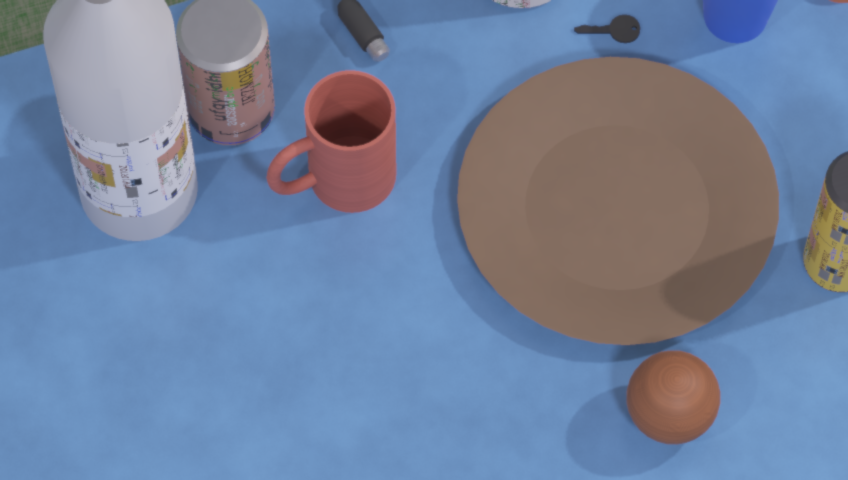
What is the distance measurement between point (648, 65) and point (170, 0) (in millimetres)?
839

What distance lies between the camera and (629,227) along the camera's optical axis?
6.950 feet

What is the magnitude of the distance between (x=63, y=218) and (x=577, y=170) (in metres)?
0.38

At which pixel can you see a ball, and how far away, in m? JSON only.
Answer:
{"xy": [673, 397], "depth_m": 1.995}

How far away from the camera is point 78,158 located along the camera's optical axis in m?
2.03

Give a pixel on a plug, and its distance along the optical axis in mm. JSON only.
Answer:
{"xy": [363, 29], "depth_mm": 2173}

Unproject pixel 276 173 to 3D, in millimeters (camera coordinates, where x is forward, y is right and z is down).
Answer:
(2064, -106, -48)

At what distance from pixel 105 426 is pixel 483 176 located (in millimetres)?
335

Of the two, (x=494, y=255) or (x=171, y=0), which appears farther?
(x=171, y=0)

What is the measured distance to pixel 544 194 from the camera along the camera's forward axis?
2130mm

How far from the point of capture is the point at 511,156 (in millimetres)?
2137

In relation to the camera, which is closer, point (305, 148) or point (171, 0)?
point (305, 148)

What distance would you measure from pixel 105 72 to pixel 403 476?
368 mm

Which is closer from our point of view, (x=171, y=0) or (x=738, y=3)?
(x=738, y=3)

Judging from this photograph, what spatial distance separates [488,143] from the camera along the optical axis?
2135 mm

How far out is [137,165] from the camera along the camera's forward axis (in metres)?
2.01

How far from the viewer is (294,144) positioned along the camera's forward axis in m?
2.05

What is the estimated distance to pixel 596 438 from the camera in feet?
6.72

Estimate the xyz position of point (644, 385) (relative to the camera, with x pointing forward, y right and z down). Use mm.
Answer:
(2005, 154, 102)
